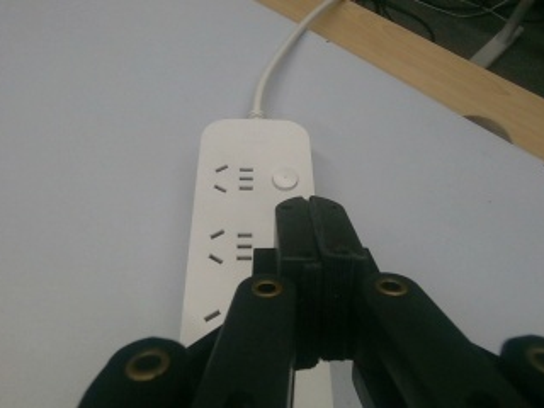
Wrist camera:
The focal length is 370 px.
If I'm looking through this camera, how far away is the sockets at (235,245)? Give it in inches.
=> 7.4in.
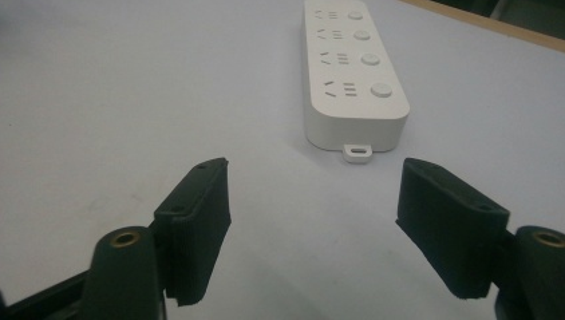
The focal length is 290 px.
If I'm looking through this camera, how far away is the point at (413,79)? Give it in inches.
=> 10.8in.
